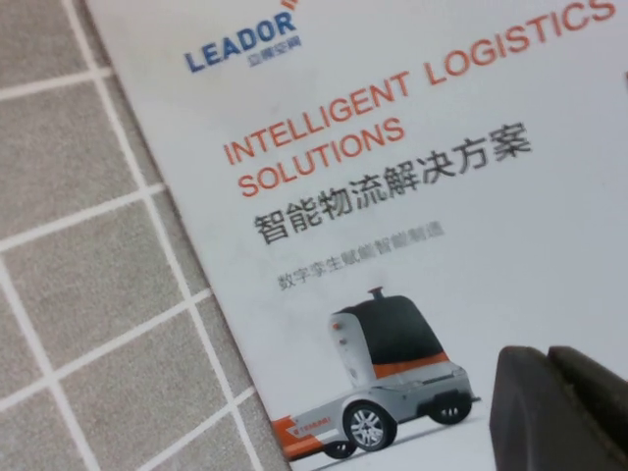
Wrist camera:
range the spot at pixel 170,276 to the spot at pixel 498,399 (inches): 5.4
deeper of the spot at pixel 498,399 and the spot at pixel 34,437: spot at pixel 34,437
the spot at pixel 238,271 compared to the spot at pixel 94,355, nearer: spot at pixel 94,355
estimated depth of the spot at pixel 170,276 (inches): 8.6
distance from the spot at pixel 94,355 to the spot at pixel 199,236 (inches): 2.3
